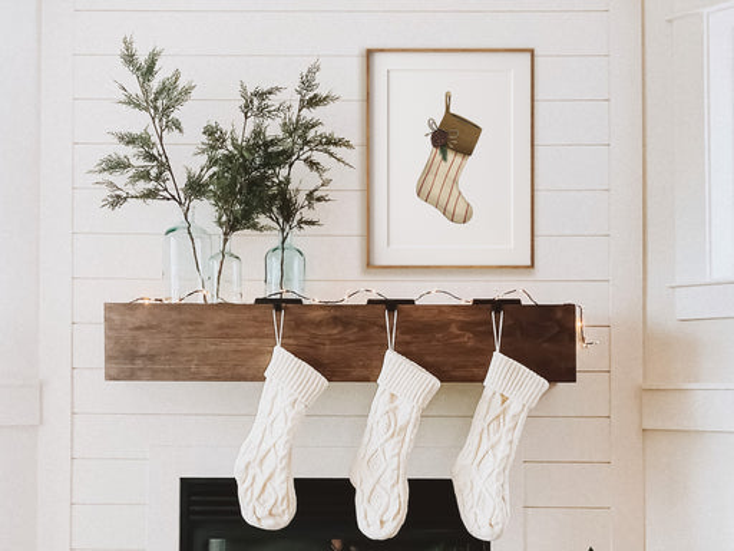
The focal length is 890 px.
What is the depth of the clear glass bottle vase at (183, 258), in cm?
218.6
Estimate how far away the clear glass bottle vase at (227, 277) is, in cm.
217.2
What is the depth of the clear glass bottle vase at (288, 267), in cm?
218.0
